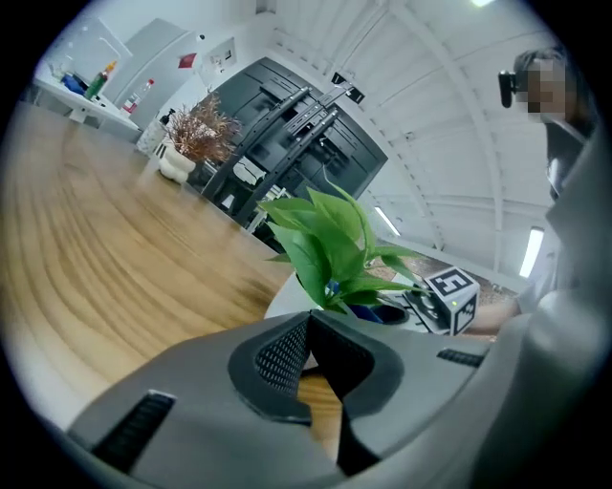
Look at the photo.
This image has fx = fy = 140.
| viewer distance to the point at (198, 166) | 1.784 m. |
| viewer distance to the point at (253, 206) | 0.648 m. |
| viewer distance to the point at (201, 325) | 0.107 m. |
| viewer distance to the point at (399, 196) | 2.978 m. |
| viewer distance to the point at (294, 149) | 0.623 m. |
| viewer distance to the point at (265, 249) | 0.476 m. |
